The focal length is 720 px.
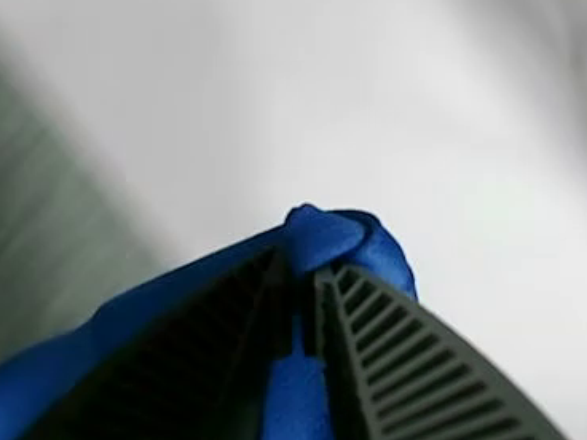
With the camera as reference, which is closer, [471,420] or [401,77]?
[471,420]

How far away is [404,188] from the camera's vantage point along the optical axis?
36.7 centimetres

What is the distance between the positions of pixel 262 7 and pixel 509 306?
197 millimetres

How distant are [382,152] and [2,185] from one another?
0.182 metres

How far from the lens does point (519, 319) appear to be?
0.369 meters

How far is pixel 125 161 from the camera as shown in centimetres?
38.3

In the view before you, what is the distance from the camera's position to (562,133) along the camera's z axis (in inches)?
14.66

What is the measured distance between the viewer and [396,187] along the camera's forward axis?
0.367 metres

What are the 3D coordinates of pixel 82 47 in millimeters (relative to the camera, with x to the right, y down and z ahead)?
(-109, -89, 372)

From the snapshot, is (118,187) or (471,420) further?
(118,187)

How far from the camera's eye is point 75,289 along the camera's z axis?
13.52 inches

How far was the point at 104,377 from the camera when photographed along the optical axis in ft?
0.318

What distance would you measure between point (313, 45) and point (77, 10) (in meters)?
0.123

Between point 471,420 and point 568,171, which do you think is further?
point 568,171

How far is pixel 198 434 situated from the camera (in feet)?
0.291

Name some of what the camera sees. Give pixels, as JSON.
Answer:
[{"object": "blue shirt", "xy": [330, 239]}]

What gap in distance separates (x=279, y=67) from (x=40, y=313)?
161mm

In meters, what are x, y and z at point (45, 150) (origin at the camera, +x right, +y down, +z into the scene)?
(-0.122, -0.035, 0.362)
